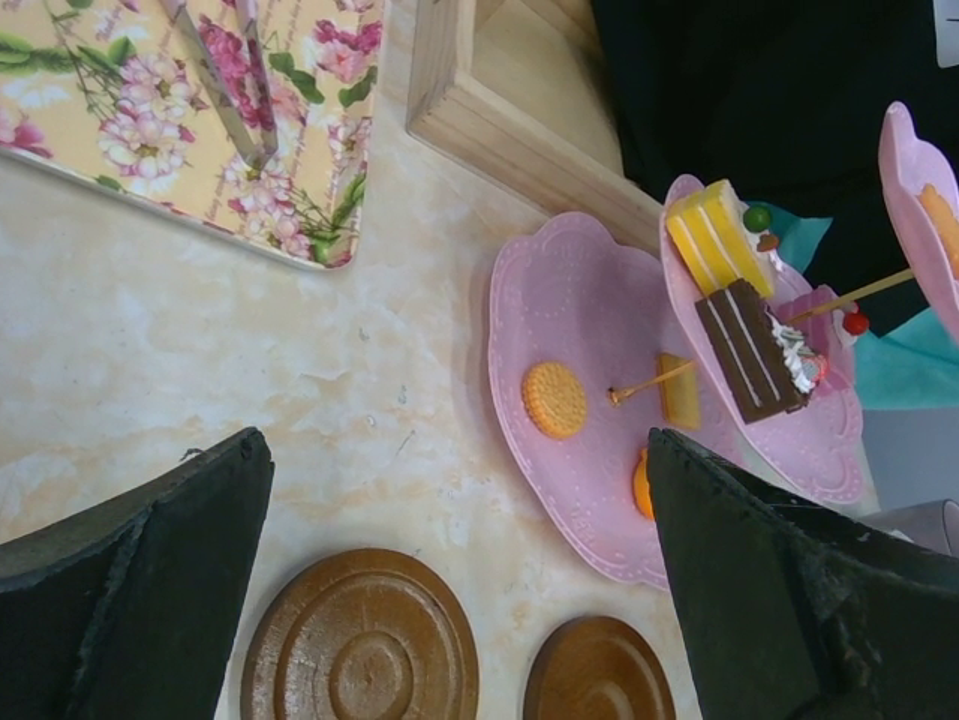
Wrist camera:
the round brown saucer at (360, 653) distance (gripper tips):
168 mm
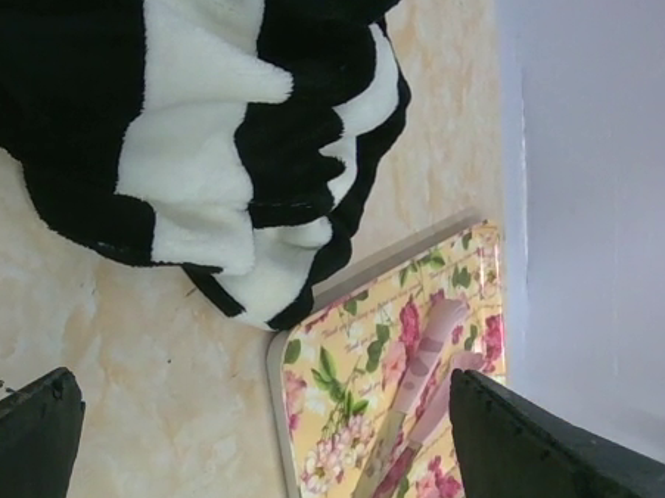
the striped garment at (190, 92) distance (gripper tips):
109 mm
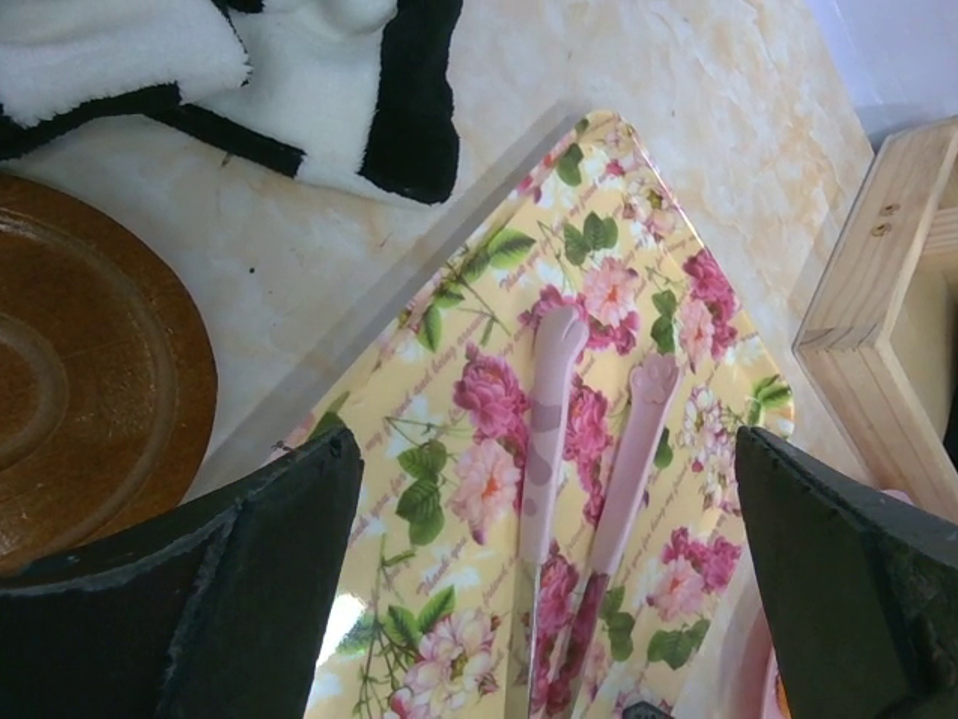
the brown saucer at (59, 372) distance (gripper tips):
126 mm
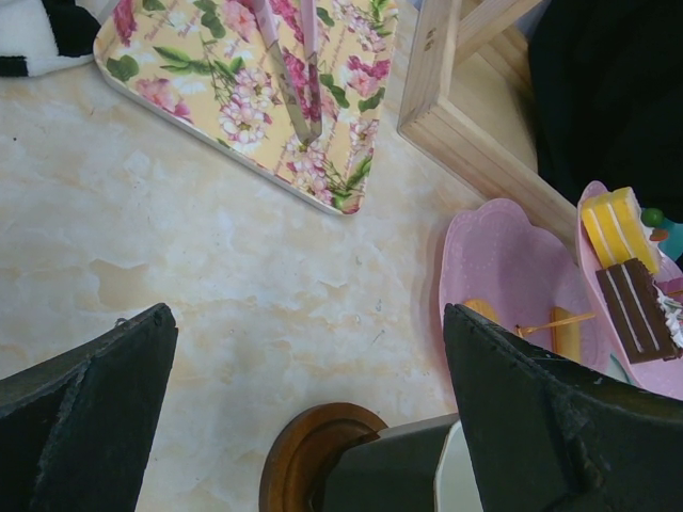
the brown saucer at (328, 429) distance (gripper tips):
167 mm
